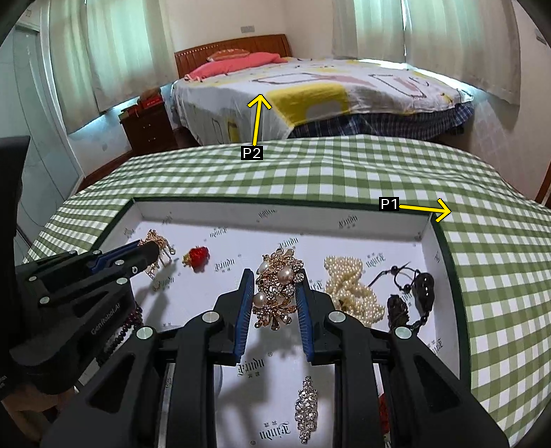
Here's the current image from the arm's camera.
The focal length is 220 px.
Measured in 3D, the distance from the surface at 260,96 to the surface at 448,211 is four hundred nine millimetres.
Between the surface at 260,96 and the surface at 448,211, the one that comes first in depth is the surface at 448,211.
